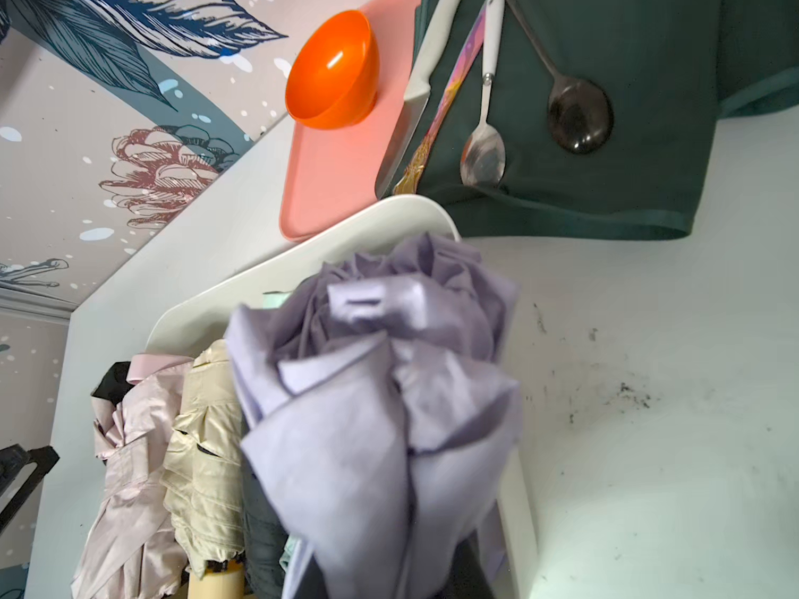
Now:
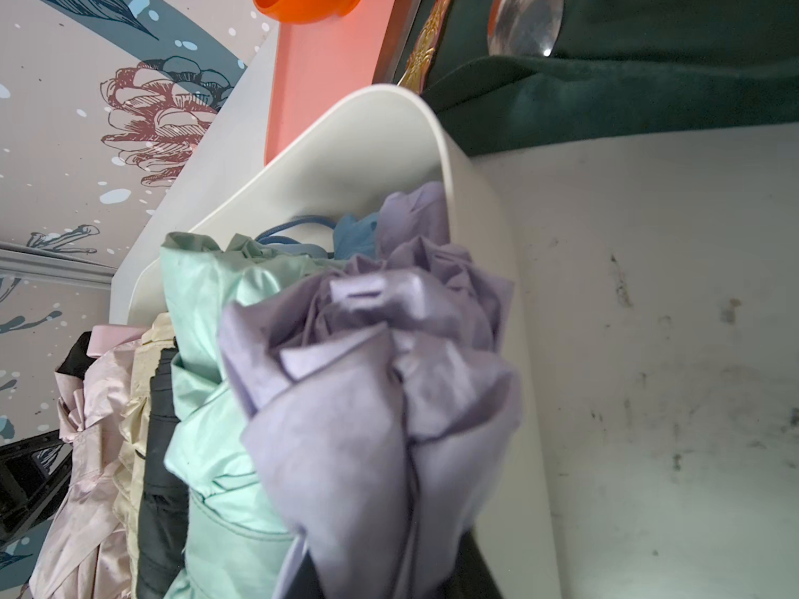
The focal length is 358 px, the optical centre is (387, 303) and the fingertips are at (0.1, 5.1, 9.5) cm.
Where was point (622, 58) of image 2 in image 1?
[537, 199]
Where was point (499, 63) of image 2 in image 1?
[468, 189]
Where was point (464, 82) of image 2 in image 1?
[447, 193]
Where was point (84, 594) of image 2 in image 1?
[131, 590]
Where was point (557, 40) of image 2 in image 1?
[502, 177]
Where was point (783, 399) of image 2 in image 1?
[617, 378]
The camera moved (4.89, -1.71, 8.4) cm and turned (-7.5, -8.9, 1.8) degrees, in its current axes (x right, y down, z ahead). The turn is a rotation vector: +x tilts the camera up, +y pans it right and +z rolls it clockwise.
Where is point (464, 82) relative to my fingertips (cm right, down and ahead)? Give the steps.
Same point in image 1: (447, 193)
Lens distortion: small
Without the rotation = (447, 193) rotated by (7.5, 8.9, -1.8) degrees = (506, 131)
Disparity in y = 131 - 82 = 49 px
Pixels from centre = 131 - 303 = -172 px
Depth = (focal length · move down - pixels from centre · move ahead) / disparity = (358 · (-1.71) - (-172) · 8.4) / 49 = (-612.18 - (-1444.8)) / 49 = 832.62 / 49 = 17.0 cm
Right of the camera ≈ 3.6 cm
Down from the camera ≈ -9.9 cm
From the fingertips = (right, down, depth) - fingertips = (3.6, -9.9, 17.0) - (0.1, 5.1, 9.5) = (3.5, -15.0, 7.5) cm
Between the fingers? no
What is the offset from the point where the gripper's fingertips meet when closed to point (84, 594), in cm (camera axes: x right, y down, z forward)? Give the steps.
Same point in image 1: (131, 590)
Lens distortion: small
Without the rotation = (131, 590) rotated by (7.5, 8.9, -1.8) degrees = (231, 506)
Disparity in x = 231 - 84 = 147 px
Pixels from centre = 231 - 387 = -156 px
Depth = (focal length · move right - pixels from centre · move ahead) / disparity = (358 · 4.89 - (-156) · 8.4) / 147 = (1750.62 - (-1310.4)) / 147 = 3061.02 / 147 = 20.8 cm
Right of the camera ≈ -17.7 cm
Down from the camera ≈ 15.8 cm
From the fingertips = (right, down, depth) - fingertips = (-17.7, 15.8, 20.8) - (0.1, 5.1, 9.5) = (-17.8, 10.7, 11.3) cm
Between the fingers? no
